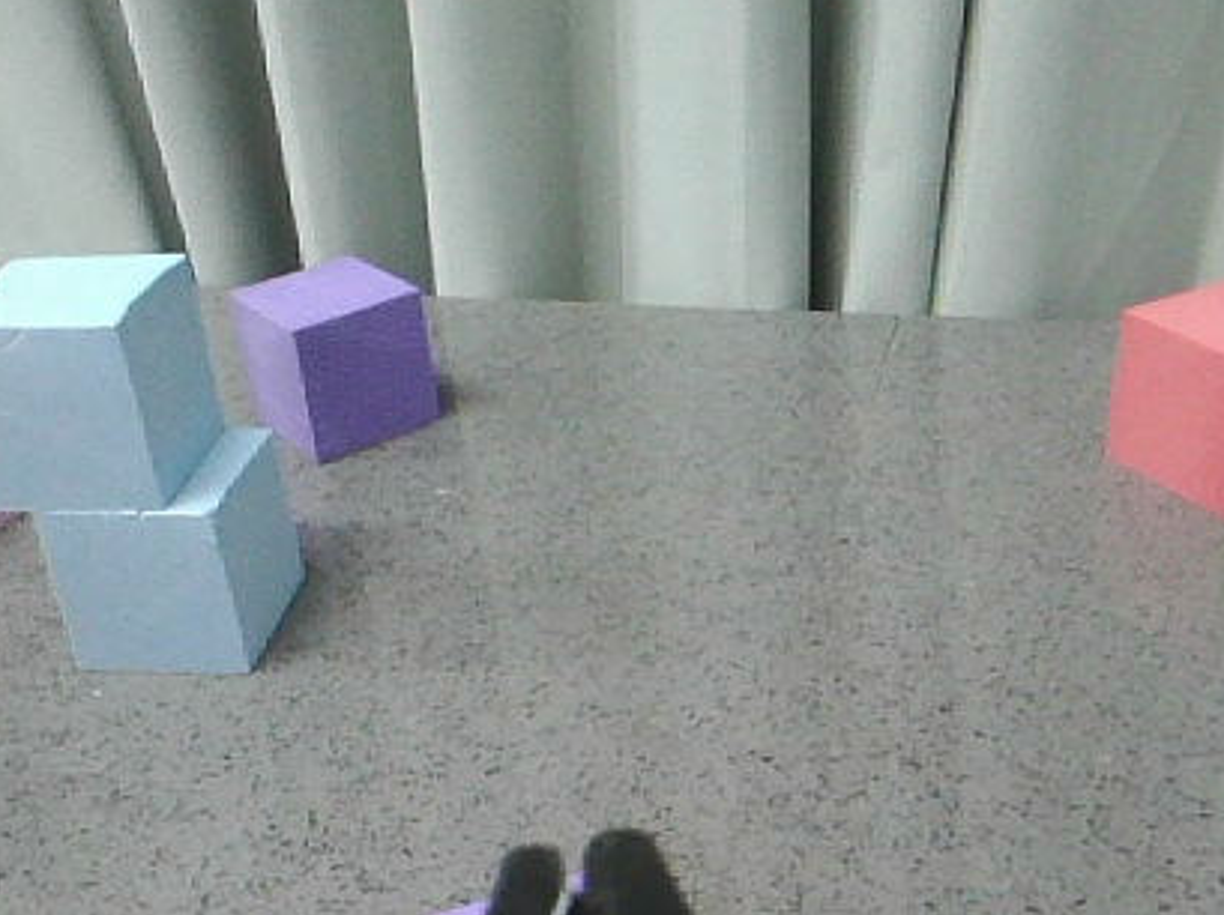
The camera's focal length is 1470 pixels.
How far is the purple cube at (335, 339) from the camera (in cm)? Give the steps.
Real size ≈ 7.8 cm
Opposite edges: (313, 268), (367, 443)
Size in the image = √((367 - 313)² + (443 - 268)²) = 183 px
Depth = focal length · real size / size in the image = 1470 · 7.8 / 183 = 62.7 cm
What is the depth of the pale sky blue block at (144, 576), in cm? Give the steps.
Real size ≈ 7.9 cm
Opposite edges: (61, 600), (294, 534)
Size in the image = √((294 - 61)² + (600 - 534)²) = 242 px
Depth = focal length · real size / size in the image = 1470 · 7.9 / 242 = 48.0 cm
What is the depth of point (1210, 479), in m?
0.517
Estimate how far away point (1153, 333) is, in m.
0.521
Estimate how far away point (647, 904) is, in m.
0.101
